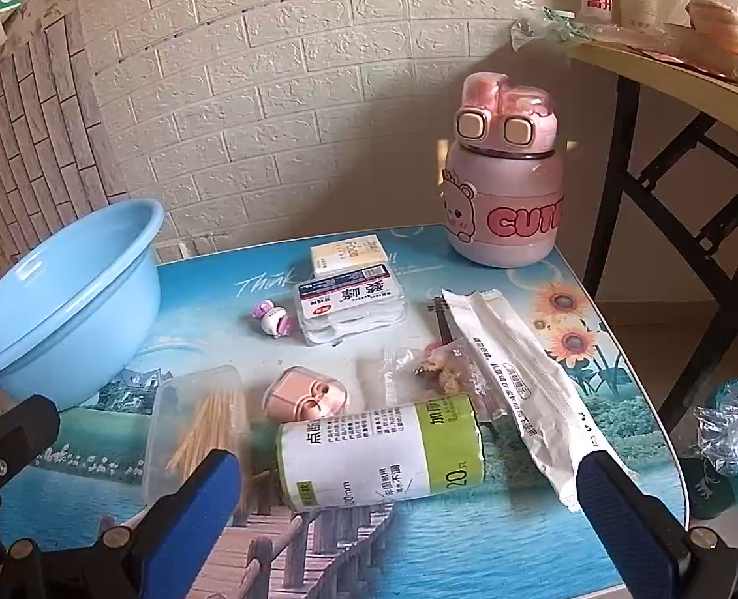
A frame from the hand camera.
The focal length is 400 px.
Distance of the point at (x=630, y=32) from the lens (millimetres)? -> About 321 millimetres from the camera.
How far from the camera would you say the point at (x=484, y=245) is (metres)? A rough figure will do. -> The camera is 0.32 metres from the point at (x=484, y=245).
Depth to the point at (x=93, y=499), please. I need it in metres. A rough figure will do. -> The point at (x=93, y=499) sits about 0.20 metres away.
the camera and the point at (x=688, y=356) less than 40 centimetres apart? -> No.
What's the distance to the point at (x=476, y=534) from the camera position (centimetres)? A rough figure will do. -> Around 16 centimetres.
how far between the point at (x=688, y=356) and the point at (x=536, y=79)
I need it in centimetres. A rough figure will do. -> They're about 84 centimetres apart.
